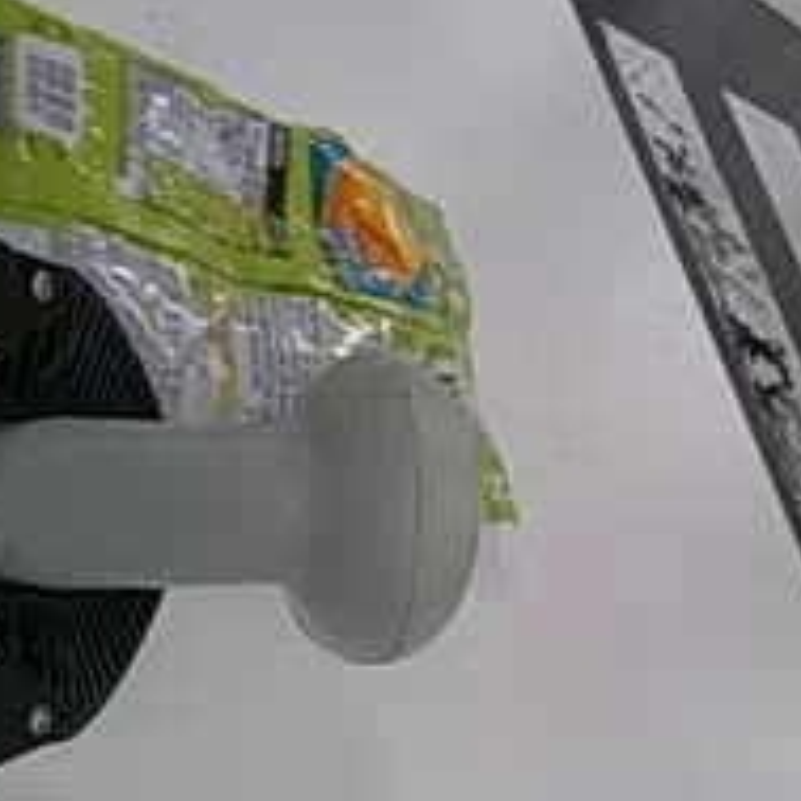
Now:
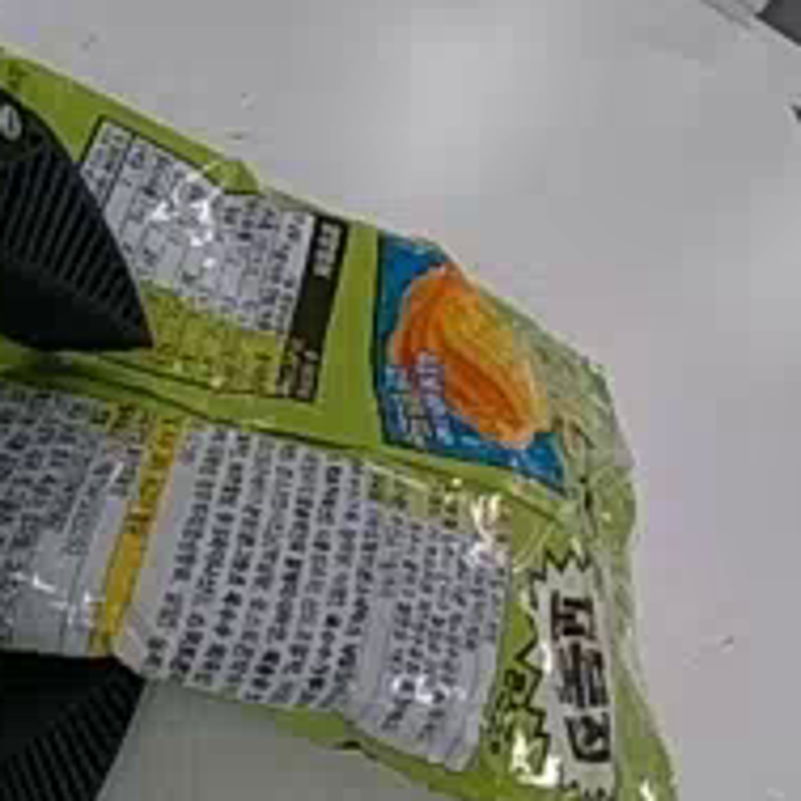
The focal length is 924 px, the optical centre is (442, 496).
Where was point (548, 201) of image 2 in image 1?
[367, 40]
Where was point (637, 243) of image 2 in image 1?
[433, 70]
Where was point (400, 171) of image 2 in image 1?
[263, 30]
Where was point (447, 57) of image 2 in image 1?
out of view
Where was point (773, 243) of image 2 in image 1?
[527, 53]
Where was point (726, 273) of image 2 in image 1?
[497, 87]
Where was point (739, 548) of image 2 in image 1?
[526, 302]
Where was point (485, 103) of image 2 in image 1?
out of view
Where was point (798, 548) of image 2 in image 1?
[561, 298]
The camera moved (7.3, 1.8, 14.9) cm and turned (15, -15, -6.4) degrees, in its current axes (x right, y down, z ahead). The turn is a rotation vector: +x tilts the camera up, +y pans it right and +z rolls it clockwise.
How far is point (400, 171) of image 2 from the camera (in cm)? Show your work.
Match in image 1: (263, 30)
Lens distortion: small
Corrected for the turn = (263, 30) rotated by (-15, 15, 6.4) degrees = (548, 305)
Disparity in x = 548 - 400 = 148 px
Pixels from centre = 548 - 442 = 106 px
Depth = (focal length · move right - pixels from centre · move ahead) / disparity = (924 · 7.3 - 106 · 14.9) / 148 = (6745.2 - 1579.4) / 148 = 5165.8 / 148 = 34.9 cm
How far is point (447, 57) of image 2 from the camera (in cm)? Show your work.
Match in image 1: out of view, so can't triangulate
Depth by eye ≈ 41.6 cm
